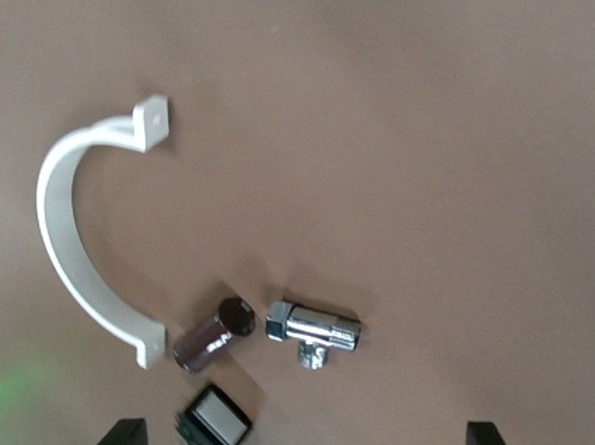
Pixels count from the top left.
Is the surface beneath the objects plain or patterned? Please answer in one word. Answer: Plain
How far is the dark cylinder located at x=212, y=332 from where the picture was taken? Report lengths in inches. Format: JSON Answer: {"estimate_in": 14.3}
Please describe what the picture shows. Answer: The picture shows a white curved clip, a dark brown cylinder, a shiny metal fitting and a small dark object with a pale grey face on a brownish surface, with two dark gripper tips at the lower edge.
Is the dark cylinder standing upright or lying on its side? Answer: Lying on its side
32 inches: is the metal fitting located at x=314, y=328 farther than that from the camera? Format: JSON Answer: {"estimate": false}
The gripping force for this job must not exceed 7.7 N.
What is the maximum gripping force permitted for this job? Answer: The maximum permitted gripping force is 7.7 N.
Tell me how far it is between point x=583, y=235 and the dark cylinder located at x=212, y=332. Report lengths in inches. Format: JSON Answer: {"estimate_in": 9.2}
